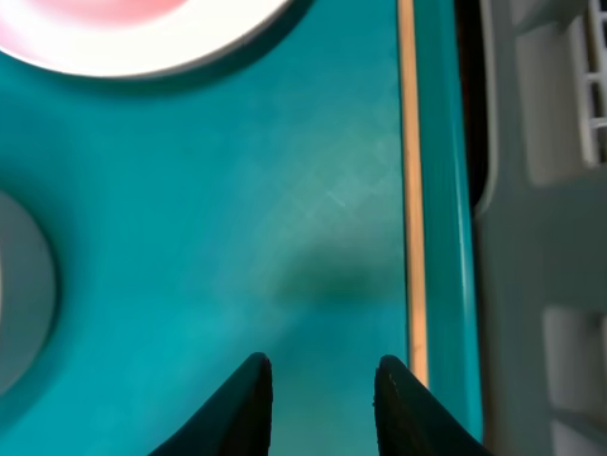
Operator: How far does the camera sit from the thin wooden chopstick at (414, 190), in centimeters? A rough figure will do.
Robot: ~17 cm
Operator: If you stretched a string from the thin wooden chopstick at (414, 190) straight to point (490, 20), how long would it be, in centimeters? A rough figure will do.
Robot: ~7 cm
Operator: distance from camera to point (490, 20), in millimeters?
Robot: ~144 mm
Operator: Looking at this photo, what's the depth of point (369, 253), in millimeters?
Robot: ~172 mm
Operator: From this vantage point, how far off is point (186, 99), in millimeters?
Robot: ~184 mm
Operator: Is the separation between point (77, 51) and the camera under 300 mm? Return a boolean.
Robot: true
